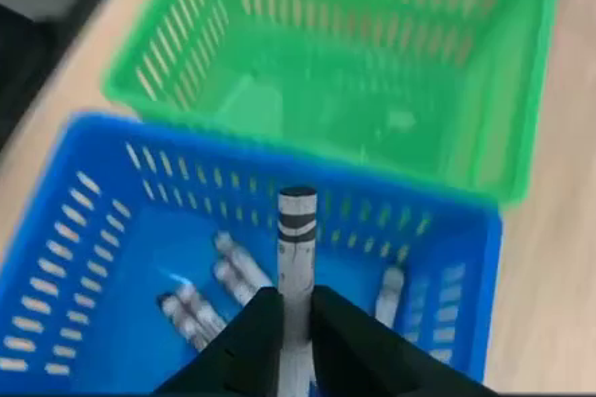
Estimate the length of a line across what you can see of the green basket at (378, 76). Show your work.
Real span ≈ 15.1 cm
Edge pixels: (135, 32), (539, 93)
Apparent span = √((539 − 135)² + (93 − 32)²) = 409 px
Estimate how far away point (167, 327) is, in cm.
18.4
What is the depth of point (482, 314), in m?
0.13
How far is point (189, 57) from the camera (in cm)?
20.6
